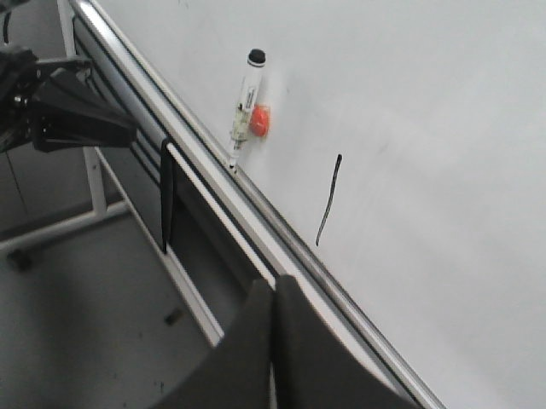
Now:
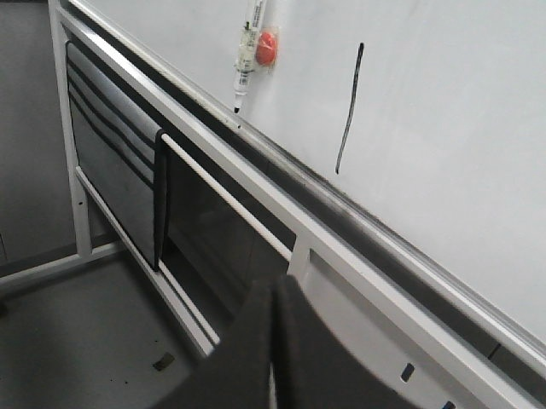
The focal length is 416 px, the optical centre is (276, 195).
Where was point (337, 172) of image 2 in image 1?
[317, 245]
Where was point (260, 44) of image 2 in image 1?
[252, 122]
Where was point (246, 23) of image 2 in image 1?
[240, 105]
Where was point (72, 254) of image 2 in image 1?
[89, 211]
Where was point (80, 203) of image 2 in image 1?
[94, 166]
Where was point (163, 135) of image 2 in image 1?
[168, 145]
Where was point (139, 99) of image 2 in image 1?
[145, 104]
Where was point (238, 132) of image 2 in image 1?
[234, 176]
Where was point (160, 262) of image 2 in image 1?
[168, 246]
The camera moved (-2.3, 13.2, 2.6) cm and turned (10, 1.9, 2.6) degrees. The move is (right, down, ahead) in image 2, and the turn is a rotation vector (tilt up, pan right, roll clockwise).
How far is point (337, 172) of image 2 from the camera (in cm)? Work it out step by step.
In image 1: (317, 245)
Lens distortion: small
Corrected for the turn = (317, 245) rotated by (-10, -1.9, -2.6) degrees = (308, 319)
Shift in y = 319 − 172 = 147 px
Pixels from centre = 319 − 195 = 124 px
Depth = (focal length × move down − pixels from centre × move ahead) / shift = (416 × 13.2 − 124 × 2.6) / 147 = (5491.2 − 322.4) / 147 = 5168.8 / 147 = 35.2 cm
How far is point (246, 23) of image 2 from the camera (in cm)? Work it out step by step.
In image 1: (240, 105)
Lens distortion: small
Corrected for the turn = (240, 105) rotated by (-10, -1.9, -2.6) degrees = (225, 181)
Shift in y = 181 − 23 = 158 px
Pixels from centre = 181 − 195 = -14 px
Depth = (focal length × move down − pixels from centre × move ahead) / shift = (416 × 13.2 − (-14) × 2.6) / 158 = (5491.2 − (-36.4)) / 158 = 5527.6 / 158 = 35.0 cm
